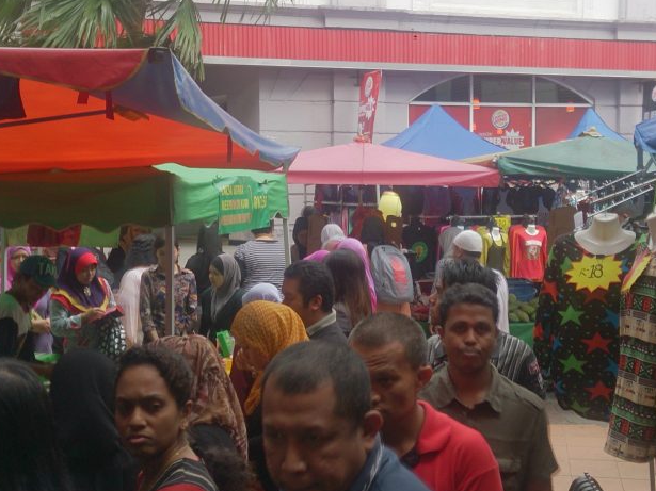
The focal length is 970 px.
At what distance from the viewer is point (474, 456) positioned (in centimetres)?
252

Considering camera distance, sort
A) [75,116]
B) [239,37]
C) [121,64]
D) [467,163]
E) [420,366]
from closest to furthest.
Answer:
[420,366] < [121,64] < [75,116] < [467,163] < [239,37]

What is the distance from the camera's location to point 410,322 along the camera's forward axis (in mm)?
2840

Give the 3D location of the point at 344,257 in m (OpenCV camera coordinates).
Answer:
(0.10, 0.07, 6.09)

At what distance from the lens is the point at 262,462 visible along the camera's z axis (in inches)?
149

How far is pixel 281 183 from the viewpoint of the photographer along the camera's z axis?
31.9 ft

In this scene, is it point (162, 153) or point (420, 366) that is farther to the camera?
point (162, 153)

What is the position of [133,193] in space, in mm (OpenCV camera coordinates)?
(-1117, -301, 5544)

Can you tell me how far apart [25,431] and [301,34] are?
16.3 m

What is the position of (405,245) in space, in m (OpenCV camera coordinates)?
(1.03, 0.00, 12.80)

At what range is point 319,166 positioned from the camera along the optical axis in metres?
11.5

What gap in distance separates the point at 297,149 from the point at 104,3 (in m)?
5.31

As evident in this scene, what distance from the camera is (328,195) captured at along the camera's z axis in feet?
46.5

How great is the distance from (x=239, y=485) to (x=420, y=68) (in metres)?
16.3

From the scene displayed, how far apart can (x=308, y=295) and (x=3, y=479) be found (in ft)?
7.72

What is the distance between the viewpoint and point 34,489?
2447mm

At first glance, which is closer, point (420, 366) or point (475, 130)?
point (420, 366)

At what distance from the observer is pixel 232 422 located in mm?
3475

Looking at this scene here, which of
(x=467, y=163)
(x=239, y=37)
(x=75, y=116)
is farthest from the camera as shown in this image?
(x=239, y=37)

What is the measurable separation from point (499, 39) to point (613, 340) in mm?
13677

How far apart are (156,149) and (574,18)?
1511 cm

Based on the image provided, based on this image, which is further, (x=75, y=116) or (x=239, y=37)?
(x=239, y=37)

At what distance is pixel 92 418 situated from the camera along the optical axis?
131 inches
